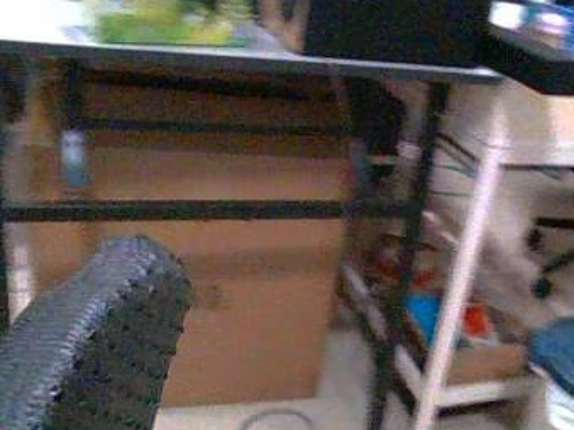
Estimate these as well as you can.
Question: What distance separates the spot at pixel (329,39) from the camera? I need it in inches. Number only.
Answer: 33.8

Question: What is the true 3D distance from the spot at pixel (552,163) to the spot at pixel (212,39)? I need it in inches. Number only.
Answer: 21.4

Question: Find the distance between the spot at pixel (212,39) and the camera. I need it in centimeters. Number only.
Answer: 83.7

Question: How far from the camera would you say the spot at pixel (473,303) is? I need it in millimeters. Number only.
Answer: 1288

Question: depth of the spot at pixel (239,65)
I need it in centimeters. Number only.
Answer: 84.3

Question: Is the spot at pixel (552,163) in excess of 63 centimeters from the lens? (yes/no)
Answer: yes

